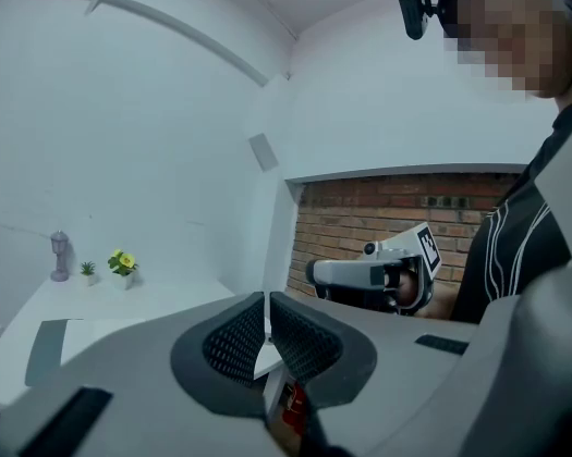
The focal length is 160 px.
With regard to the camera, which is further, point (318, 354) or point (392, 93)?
point (392, 93)

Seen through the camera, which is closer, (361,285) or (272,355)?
(361,285)

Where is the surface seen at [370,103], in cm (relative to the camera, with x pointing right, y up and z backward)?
(43.3, 59.1, -64.0)

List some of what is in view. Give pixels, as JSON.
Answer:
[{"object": "notebook", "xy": [51, 346]}]

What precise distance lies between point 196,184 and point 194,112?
0.380m

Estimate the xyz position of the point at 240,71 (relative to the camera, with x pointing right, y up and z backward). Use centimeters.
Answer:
(-26.6, 102.3, -76.8)

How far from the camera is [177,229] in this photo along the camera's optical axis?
0.661m

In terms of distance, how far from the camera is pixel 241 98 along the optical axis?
0.814 meters

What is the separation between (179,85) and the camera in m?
0.532

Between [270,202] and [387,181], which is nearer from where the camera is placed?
[387,181]

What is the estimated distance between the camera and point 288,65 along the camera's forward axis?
3.225 feet

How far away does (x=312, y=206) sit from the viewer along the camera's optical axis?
99.1 centimetres

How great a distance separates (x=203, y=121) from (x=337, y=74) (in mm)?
849

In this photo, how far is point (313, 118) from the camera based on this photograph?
2.785ft

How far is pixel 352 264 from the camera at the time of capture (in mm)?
154

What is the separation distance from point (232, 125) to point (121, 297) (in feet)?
3.236

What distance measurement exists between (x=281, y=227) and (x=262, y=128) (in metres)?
0.591

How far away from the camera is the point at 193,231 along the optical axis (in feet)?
2.374
